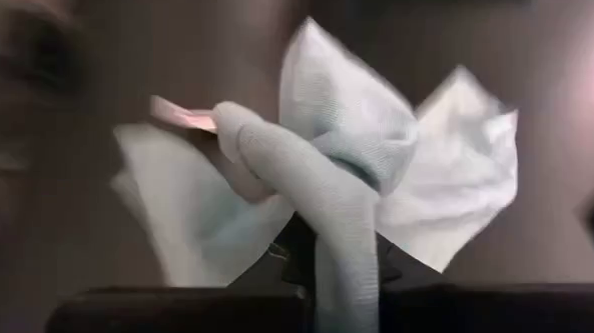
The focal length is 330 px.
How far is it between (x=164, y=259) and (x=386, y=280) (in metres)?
0.245

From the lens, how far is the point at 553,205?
0.305 metres

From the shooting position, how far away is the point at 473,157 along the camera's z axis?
0.981ft

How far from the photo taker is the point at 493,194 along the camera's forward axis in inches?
11.64

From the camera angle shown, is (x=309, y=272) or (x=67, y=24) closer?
(x=309, y=272)

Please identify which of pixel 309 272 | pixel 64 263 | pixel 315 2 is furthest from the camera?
pixel 315 2

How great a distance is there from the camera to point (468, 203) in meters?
0.289

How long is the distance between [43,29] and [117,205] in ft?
0.565

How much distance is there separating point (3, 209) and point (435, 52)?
0.408 metres

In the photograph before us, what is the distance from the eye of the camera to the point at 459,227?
28.9 cm

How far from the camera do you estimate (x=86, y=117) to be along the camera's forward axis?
0.279m

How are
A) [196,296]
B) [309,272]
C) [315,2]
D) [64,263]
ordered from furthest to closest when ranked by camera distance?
[315,2]
[64,263]
[309,272]
[196,296]

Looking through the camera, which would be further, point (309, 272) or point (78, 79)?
point (78, 79)

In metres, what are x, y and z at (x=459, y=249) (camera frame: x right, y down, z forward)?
(0.145, 0.074, 0.288)

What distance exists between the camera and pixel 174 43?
11.77 inches

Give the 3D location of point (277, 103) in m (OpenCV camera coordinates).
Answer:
(-0.017, -0.058, 0.298)

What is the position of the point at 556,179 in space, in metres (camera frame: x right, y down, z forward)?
(0.251, 0.013, 0.310)

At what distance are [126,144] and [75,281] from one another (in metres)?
0.116

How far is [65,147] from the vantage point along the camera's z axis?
273mm

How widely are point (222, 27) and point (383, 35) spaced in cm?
15.6

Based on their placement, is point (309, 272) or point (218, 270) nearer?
point (309, 272)

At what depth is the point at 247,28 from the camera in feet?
1.012

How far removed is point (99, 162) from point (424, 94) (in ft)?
0.985
